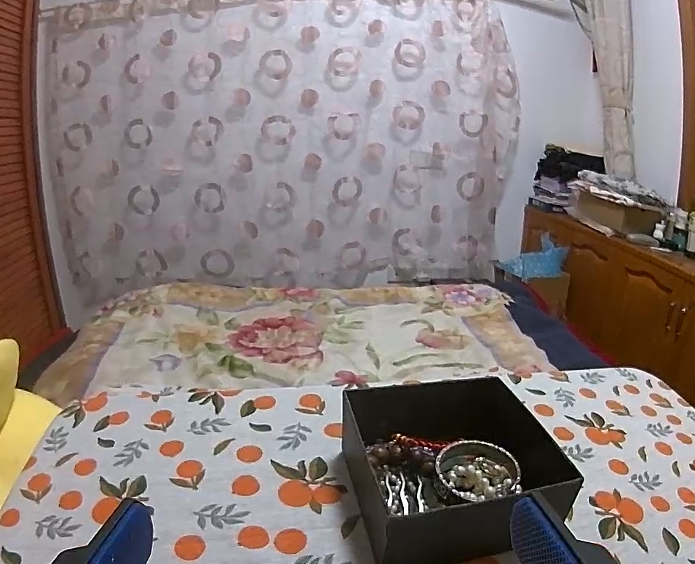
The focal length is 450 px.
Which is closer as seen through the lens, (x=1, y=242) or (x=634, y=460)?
(x=634, y=460)

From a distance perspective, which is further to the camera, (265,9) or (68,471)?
(265,9)

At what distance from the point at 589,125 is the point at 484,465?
2.49 m

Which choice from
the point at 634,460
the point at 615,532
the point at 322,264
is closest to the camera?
the point at 615,532

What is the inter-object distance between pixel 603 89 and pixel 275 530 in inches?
95.60

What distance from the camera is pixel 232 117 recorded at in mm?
1947

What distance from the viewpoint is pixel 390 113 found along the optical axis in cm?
205.9

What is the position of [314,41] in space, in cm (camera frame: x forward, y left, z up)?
(190.2, 14.4, 115.7)

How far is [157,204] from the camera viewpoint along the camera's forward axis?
1.99 m

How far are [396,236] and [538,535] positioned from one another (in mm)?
2187

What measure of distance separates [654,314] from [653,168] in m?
0.86

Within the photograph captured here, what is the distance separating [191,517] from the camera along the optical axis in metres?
0.26

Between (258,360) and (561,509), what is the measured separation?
2.952ft

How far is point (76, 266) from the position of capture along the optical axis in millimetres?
1981

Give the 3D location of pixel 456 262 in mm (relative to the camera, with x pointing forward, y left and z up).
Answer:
(2303, -567, 112)

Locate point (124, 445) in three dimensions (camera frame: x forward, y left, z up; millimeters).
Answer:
(326, 190, -131)

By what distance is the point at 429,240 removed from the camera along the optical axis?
2263mm

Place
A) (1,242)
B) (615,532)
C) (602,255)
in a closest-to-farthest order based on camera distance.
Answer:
1. (615,532)
2. (1,242)
3. (602,255)

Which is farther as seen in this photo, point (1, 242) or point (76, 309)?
point (76, 309)

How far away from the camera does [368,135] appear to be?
207.9 cm

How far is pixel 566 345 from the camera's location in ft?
3.79

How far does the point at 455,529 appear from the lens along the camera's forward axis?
213mm

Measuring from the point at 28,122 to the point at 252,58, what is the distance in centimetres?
117.6
